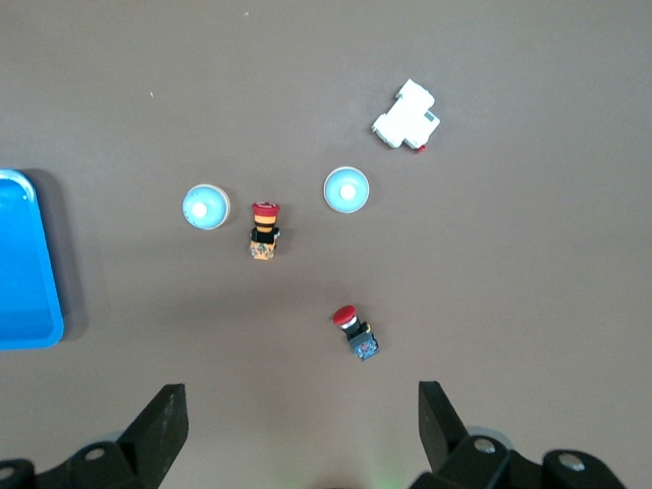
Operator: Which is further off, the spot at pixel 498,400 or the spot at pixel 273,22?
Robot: the spot at pixel 498,400
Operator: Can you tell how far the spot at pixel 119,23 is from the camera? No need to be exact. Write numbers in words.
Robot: five hundred nineteen millimetres
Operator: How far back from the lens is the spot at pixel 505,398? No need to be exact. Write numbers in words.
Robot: six hundred twenty-seven millimetres
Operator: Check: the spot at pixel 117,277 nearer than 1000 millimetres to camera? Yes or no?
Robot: yes
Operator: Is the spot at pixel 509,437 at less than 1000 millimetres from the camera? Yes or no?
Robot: yes
